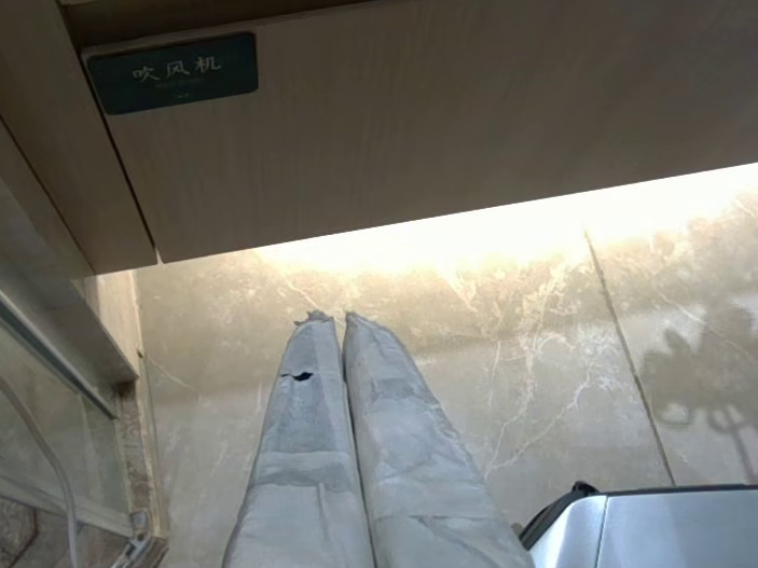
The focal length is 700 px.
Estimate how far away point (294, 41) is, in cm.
37.4
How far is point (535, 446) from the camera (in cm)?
79.5
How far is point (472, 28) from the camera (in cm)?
39.5
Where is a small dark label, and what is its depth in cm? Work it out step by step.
Location: (170, 71)
Edges: (93, 87), (257, 61)
Span in the image = √((257 - 93)² + (87 - 61)²) = 166 px
Actual span ≈ 9.0 cm
Distance = focal length × actual span / span in the image = 700 × 9.0 / 166 = 38.0 cm
